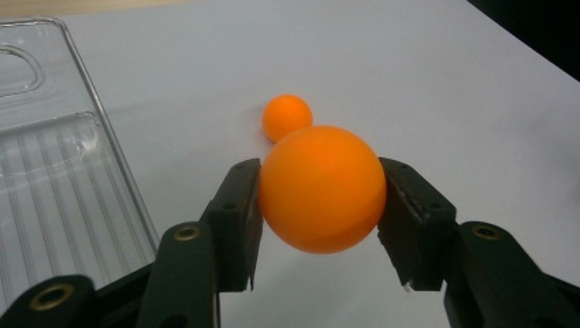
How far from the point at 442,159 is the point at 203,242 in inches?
10.67

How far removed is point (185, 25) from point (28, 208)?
8.30 inches

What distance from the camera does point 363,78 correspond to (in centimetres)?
32.0

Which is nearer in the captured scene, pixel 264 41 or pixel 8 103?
pixel 8 103

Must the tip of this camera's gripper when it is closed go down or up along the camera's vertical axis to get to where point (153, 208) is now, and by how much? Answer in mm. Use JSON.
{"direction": "down", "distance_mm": 21}

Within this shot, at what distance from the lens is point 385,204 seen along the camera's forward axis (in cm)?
7.9

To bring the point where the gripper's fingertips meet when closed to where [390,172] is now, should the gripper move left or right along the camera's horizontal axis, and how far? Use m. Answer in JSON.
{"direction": "right", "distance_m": 0.017}

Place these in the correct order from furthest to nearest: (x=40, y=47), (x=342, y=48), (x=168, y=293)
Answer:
(x=342, y=48) > (x=40, y=47) > (x=168, y=293)

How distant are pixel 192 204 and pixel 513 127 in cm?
35.5

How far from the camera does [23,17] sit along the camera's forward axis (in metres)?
0.25

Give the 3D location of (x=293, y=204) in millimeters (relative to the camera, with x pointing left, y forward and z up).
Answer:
(-1, 73, -10)

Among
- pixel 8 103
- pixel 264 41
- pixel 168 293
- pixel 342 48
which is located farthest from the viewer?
pixel 342 48

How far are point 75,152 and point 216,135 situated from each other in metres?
0.10

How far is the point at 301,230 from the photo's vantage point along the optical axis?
0.250 ft

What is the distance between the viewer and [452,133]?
30.5cm

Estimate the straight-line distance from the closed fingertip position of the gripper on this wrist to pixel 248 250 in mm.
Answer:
44

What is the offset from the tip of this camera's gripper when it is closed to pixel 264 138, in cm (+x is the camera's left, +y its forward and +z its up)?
(3.1, 13.1, 2.8)

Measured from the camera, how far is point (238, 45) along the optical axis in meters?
0.30

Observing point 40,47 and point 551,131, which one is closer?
point 40,47

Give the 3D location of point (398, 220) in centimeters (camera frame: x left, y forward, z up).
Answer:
(-2.6, 7.1, -1.4)

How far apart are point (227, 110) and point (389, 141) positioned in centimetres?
15.0

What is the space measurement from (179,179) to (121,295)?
153 millimetres

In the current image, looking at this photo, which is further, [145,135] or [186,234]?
[145,135]

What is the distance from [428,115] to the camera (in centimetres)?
31.3

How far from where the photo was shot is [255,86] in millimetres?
274

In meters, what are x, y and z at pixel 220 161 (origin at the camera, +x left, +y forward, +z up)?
(0.052, 0.223, 0.002)

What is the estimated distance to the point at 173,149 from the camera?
219mm
